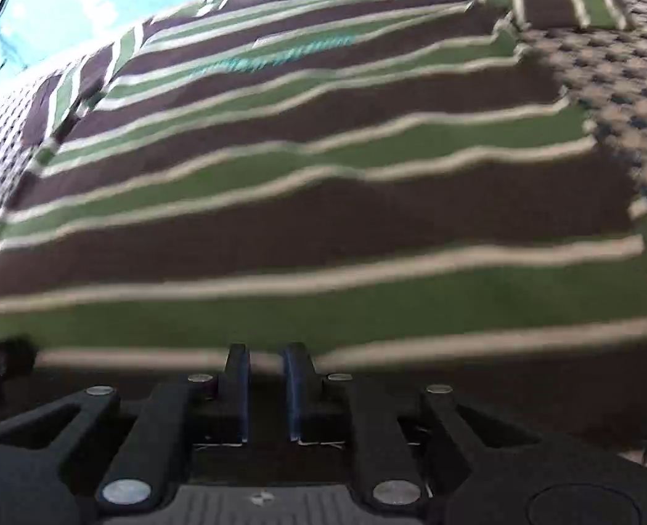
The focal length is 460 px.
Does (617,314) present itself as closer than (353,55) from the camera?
Yes

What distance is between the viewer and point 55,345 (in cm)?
18.0

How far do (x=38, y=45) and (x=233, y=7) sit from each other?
1.076 ft

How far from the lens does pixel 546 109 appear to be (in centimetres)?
19.8

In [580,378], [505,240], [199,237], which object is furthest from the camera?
[199,237]

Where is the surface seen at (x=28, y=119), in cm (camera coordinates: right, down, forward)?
(-31.3, -15.5, 40.2)

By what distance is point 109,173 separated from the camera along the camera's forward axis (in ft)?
0.885

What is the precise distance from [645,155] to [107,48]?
0.531m

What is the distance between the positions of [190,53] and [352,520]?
41.1cm

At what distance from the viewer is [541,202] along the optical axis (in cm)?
16.8

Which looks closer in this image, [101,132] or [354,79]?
[354,79]

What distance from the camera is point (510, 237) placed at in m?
0.163

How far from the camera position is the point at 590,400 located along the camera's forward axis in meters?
0.128

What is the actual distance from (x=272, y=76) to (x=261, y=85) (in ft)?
0.042

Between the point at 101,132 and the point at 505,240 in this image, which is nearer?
the point at 505,240

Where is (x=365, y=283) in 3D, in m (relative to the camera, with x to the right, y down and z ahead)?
(0.015, 0.008, 0.166)

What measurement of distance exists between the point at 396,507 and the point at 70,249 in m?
0.227

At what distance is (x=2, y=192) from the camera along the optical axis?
12.88 inches

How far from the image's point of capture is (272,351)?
0.157 metres

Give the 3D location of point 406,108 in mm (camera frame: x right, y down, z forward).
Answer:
(44, -79, 227)

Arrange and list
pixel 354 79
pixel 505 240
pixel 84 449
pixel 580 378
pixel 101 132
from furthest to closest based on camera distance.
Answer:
pixel 101 132 > pixel 354 79 > pixel 505 240 > pixel 580 378 > pixel 84 449

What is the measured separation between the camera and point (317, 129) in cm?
23.6

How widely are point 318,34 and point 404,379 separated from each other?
0.943 ft
